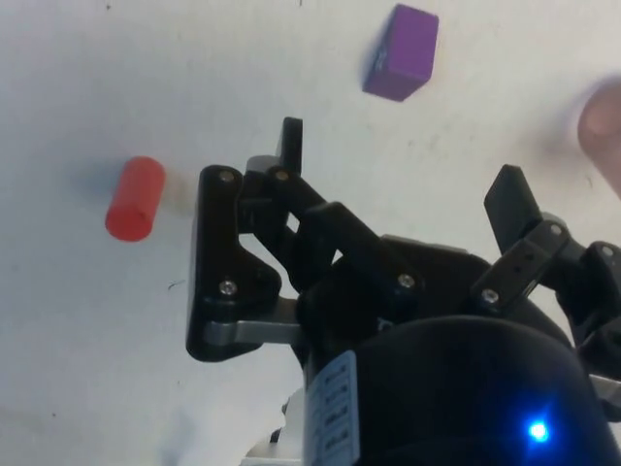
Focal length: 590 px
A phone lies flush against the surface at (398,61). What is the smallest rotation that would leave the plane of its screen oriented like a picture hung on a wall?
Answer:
46 degrees
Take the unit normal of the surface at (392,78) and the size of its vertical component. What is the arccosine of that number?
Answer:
45 degrees
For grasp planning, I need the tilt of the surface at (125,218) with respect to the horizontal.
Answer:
7 degrees
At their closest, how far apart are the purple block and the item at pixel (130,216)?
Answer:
15 cm
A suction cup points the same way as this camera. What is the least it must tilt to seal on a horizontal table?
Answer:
38 degrees
